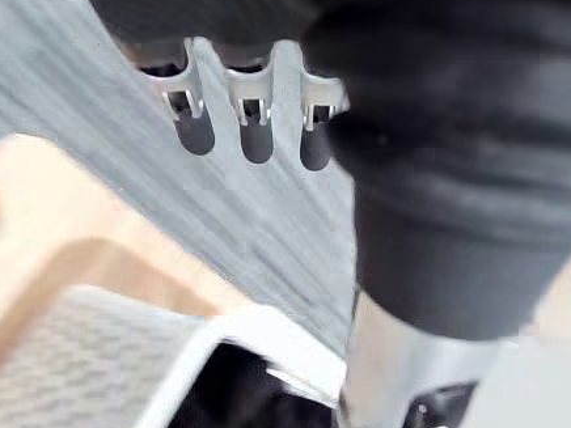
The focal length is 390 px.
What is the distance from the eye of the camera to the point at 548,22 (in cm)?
4.0

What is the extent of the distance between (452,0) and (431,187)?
0.022 metres

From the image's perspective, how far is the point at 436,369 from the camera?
69 mm

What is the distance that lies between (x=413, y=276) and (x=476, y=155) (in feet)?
0.072

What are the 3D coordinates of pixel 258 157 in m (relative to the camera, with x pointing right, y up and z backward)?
(-0.013, 0.026, -0.188)

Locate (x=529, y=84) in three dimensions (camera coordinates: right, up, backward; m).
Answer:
(0.027, 0.014, -0.043)

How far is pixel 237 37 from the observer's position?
85mm

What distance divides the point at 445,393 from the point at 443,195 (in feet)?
0.144

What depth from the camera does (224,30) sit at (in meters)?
0.084

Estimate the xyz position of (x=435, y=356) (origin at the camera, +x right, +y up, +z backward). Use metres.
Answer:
(0.026, -0.025, -0.068)

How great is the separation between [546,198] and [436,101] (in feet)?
0.067

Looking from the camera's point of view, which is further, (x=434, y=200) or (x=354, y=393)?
(x=354, y=393)

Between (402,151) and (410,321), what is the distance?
3.0 cm

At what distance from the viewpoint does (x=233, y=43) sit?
0.088m

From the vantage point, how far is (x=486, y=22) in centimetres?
4.2

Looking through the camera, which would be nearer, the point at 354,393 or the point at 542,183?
the point at 542,183

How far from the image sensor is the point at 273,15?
71 millimetres

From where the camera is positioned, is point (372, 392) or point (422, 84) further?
point (372, 392)

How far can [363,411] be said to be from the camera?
0.310ft

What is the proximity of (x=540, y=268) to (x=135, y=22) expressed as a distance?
0.094 metres

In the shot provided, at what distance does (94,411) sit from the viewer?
12.8cm
